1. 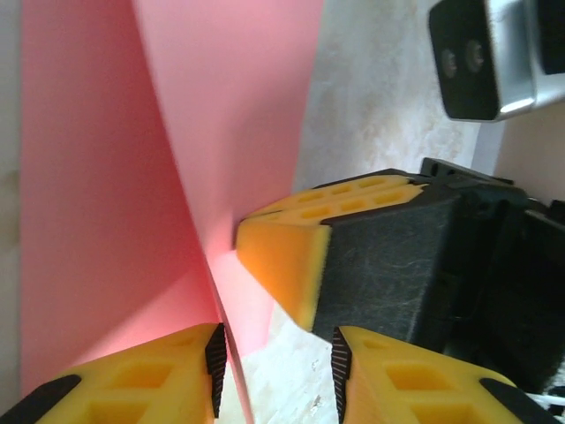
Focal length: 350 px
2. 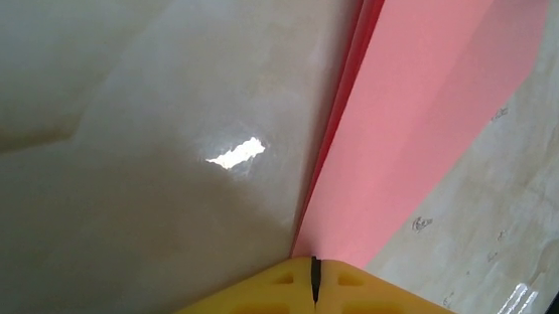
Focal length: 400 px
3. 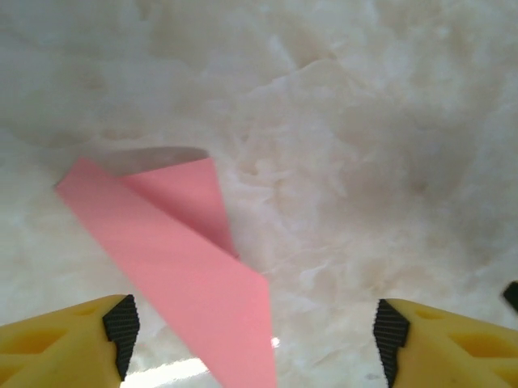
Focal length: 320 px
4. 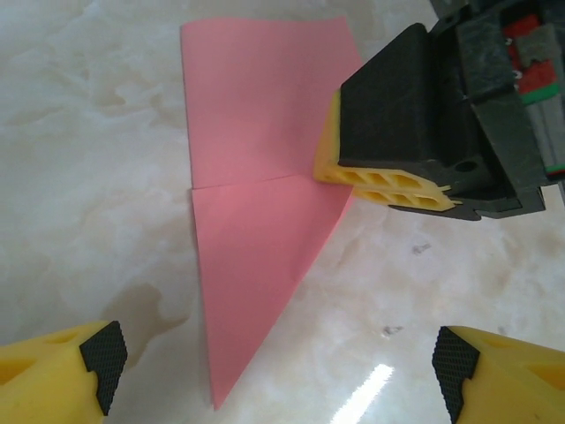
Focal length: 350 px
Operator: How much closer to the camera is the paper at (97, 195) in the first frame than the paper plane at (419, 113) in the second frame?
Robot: 2.1 centimetres
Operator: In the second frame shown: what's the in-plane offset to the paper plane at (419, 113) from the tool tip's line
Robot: 2.7 centimetres right, 3.1 centimetres up
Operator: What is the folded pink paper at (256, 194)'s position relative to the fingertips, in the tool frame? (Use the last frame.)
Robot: 1.2 centimetres left, 0.2 centimetres up, 9.8 centimetres forward
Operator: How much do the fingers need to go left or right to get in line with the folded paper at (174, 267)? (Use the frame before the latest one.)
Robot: 4.5 centimetres left
